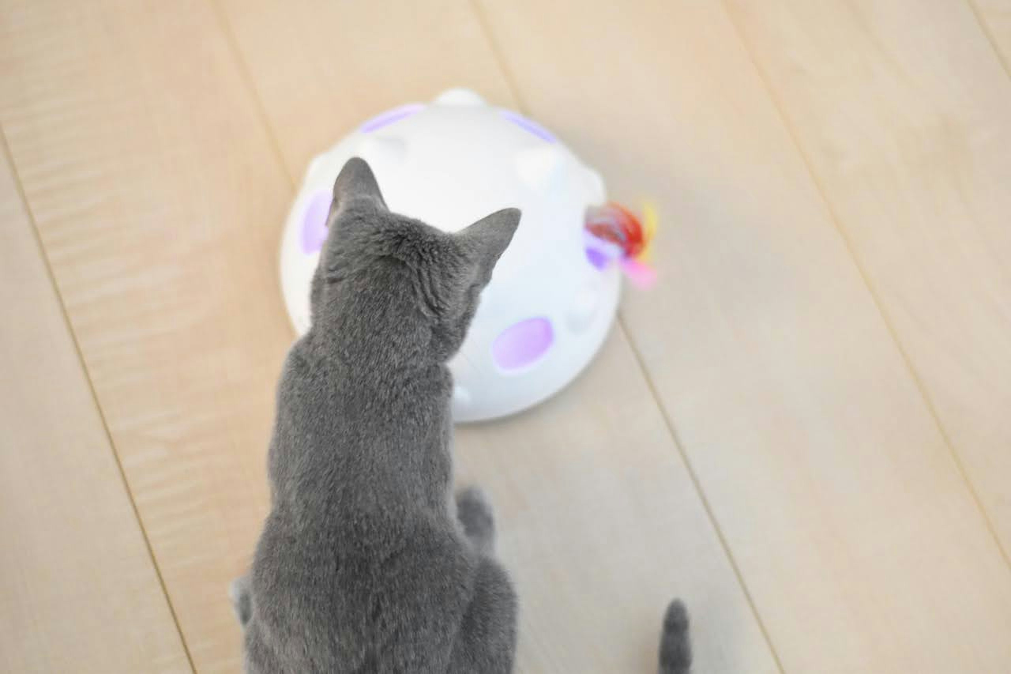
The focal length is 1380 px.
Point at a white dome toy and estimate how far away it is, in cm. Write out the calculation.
Location: (460, 192)
Edges: (366, 122), (594, 353)
Apparent size = √((594 - 366)² + (353 - 122)²) = 325 px
Actual size ≈ 22.0 cm
Distance from the camera = focal length × actual size / apparent size = 1380 × 22.0 / 325 = 93.4 cm
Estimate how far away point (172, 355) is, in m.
1.041
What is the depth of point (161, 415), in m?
1.032
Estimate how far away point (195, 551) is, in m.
1.013
